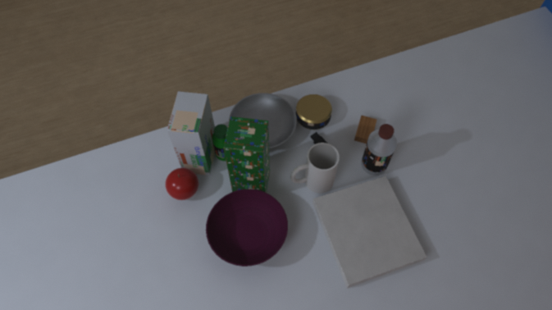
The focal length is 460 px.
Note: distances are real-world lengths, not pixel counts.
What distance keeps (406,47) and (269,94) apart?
4.772 feet

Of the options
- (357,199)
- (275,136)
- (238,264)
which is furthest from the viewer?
(275,136)

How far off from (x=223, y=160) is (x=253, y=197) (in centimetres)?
13.1

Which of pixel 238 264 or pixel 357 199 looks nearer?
pixel 238 264

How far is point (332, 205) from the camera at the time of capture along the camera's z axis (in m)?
0.97

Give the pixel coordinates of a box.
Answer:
(248,153)

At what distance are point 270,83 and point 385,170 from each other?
4.179 feet

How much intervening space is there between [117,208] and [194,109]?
11.13 inches

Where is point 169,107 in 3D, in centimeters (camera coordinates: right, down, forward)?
(-48.9, -22.1, 214.5)

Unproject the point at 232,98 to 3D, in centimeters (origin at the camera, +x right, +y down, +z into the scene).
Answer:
(-20.3, -26.7, 216.9)

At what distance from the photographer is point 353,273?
0.90 m

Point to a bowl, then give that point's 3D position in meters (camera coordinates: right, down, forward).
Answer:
(247, 227), at (-0.060, 0.151, 0.970)

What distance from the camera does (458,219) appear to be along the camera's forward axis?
98.0cm

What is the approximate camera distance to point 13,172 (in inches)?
77.94

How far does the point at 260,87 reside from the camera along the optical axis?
2200mm

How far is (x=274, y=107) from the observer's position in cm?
111.3

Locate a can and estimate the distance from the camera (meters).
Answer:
[313,111], 1.078 meters

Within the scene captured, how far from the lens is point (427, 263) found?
0.93 metres

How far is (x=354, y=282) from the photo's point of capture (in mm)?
892
